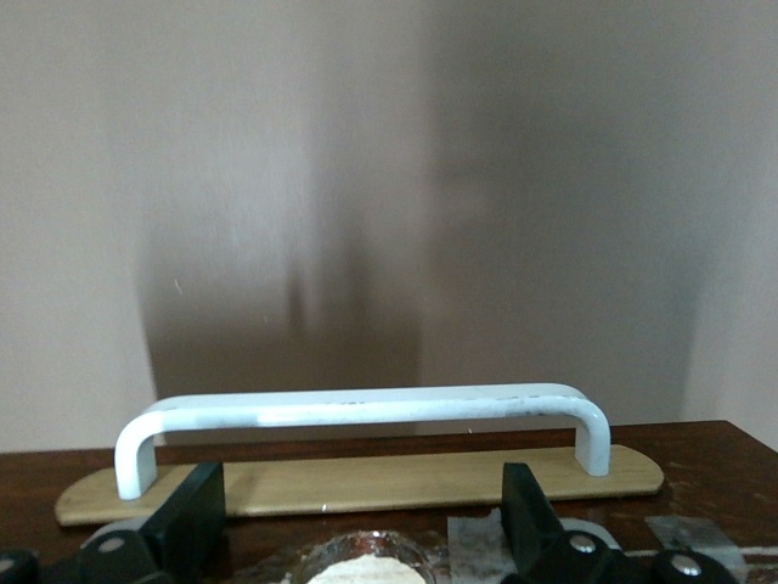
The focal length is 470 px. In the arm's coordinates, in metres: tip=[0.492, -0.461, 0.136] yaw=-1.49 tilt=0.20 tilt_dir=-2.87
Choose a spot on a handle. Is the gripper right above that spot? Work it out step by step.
Handle: at (366, 406)
Where the gripper would land: (363, 475)
Offset right in the picture ≈ 0.002 m
Offset up in the picture ≈ 0.028 m
Picture right, in the arm's axes = (cos(yaw), sin(yaw)) = (cos(-1.49), sin(-1.49)) = (0.081, -0.997)
Picture up, in the arm's axes = (-sin(yaw), cos(yaw)) = (0.997, 0.081)
Move = offset right × picture right + offset up × picture up = 0.002 × (0.081, -0.997) + 0.028 × (0.997, 0.081) = (0.028, 0.000) m
Goal = tip + move = (0.492, -0.461) + (0.028, 0.000) = (0.520, -0.461) m
Length of the move = √(0.028² + 0.000²) = 0.028 m
Lined up (within 0.02 m)? 0.028 ≥ 0.02, so no
